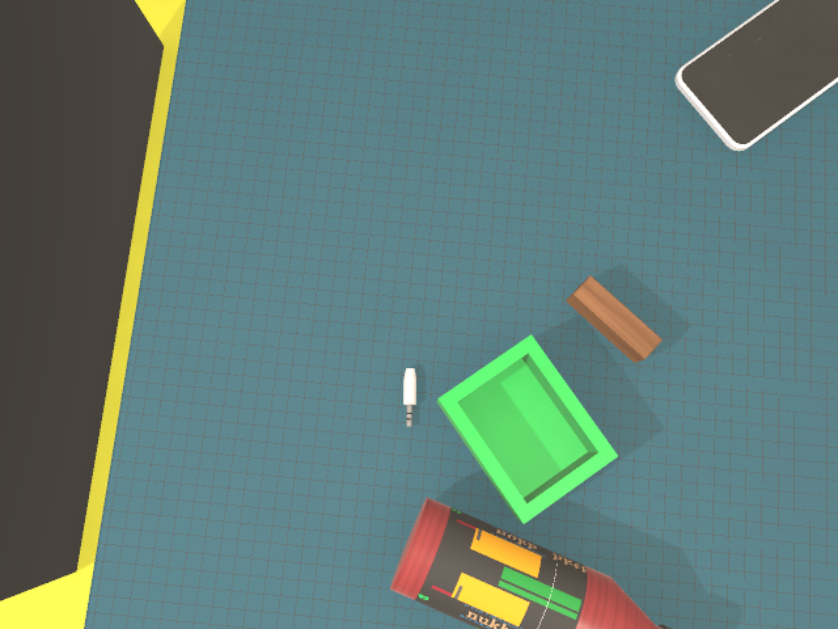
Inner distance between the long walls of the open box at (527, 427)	2.0 in
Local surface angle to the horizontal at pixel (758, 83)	0 degrees
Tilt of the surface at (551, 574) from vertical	50 degrees
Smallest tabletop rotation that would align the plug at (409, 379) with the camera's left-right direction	89 degrees
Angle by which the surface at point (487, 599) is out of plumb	74 degrees
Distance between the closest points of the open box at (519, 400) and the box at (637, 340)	1.6 in
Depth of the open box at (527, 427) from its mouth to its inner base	1.1 in
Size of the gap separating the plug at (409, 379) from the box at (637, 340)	4.3 in
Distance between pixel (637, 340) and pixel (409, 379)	5.7 in
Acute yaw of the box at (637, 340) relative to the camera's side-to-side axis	43 degrees
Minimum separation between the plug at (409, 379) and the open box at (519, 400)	0.5 in
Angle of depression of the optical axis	80 degrees
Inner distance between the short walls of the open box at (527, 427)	2.8 in
